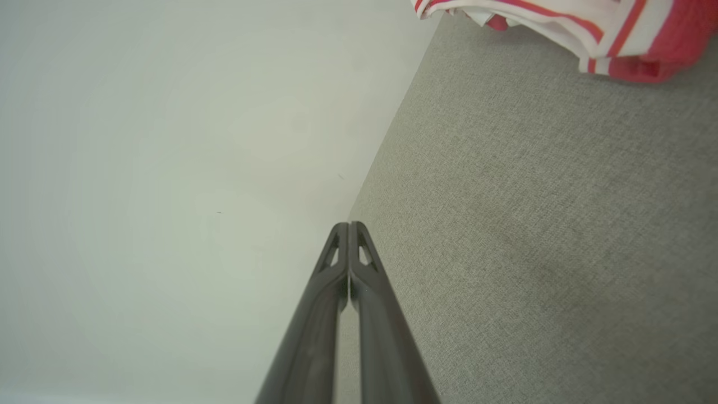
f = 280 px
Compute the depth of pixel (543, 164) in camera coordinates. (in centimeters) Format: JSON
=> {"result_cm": 17.3}
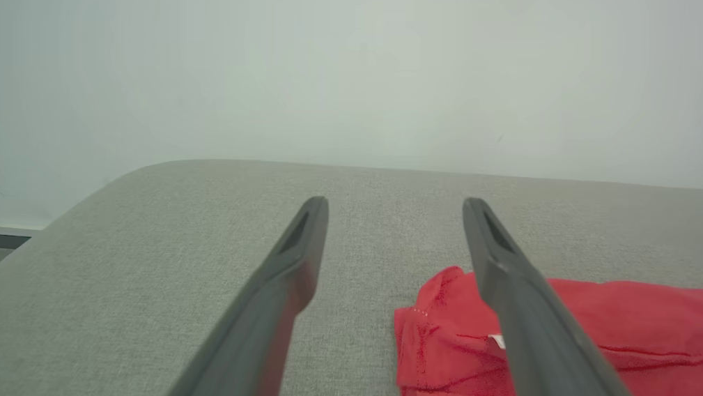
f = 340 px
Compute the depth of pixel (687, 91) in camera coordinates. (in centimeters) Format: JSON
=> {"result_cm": 54.0}
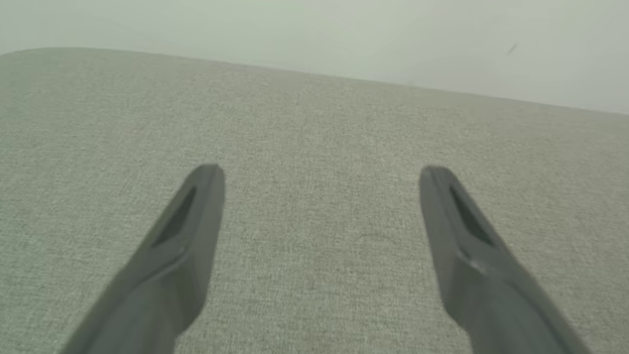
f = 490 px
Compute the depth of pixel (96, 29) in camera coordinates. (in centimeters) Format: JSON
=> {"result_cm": 62.0}
